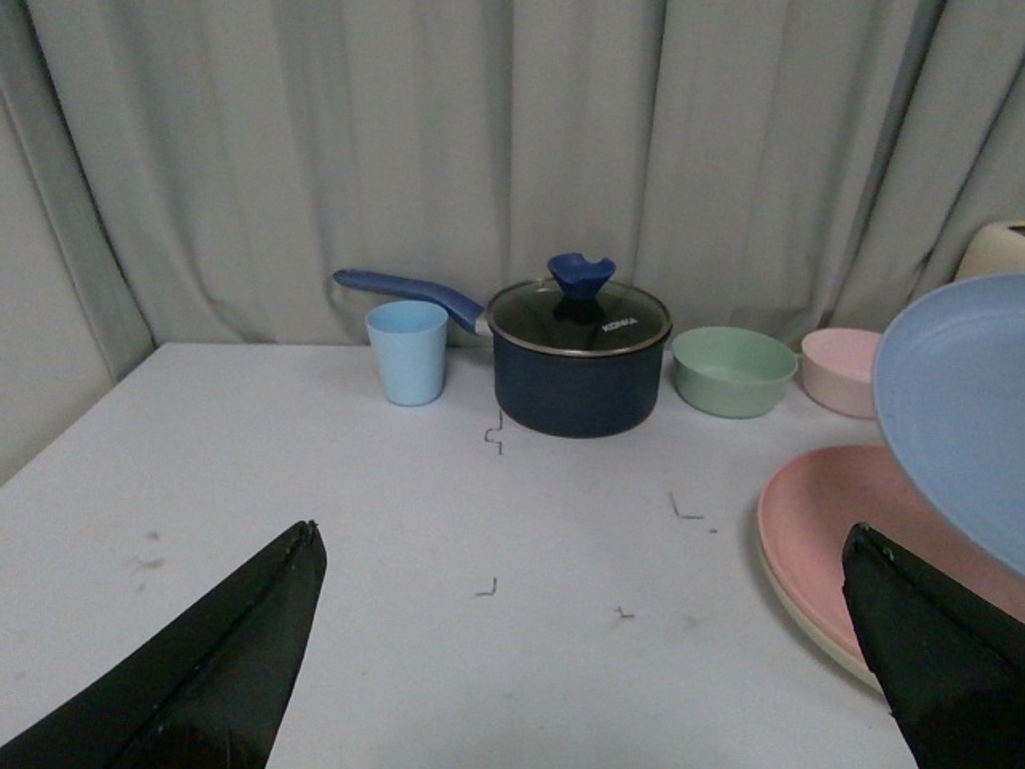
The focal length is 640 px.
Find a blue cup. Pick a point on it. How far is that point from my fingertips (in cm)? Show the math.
Where the fingertips would meet: pixel (568, 528), depth ≈ 10.2 cm
Blue cup: pixel (418, 383), depth ≈ 60.9 cm
Ahead = object depth − fingertip depth = 60.9 − 10.2 = 50.7 cm
Right of the fingertips ≈ -9.7 cm
Down from the fingertips ≈ -3.1 cm
Total distance = √(ahead² + right² + down²) = √(50.7² + (-9.7)² + (-3.1)²) = 51.7 cm
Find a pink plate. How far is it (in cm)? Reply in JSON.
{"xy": [827, 489], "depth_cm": 47.5}
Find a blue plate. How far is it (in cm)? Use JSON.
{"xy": [948, 375], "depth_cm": 39.3}
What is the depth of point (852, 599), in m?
0.098
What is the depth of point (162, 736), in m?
0.063
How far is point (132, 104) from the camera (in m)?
0.553
